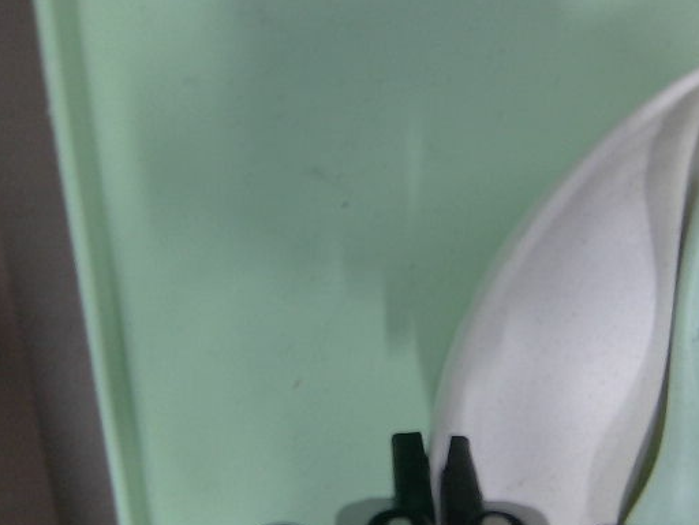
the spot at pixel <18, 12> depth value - 144mm.
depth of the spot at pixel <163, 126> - 159mm.
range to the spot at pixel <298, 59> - 163mm.
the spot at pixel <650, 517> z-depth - 194mm.
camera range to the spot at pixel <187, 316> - 176mm.
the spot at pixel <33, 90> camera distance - 149mm.
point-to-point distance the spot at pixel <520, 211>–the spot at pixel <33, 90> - 134mm.
